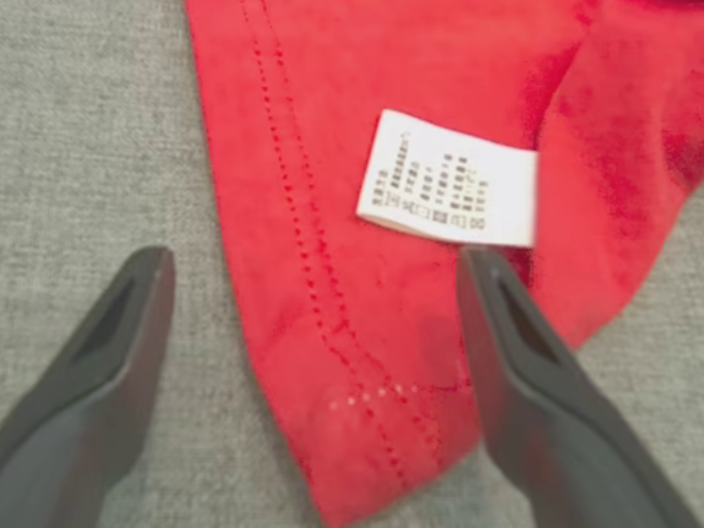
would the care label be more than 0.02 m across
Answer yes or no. yes
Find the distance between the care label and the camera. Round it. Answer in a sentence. It's 0.13 m away.
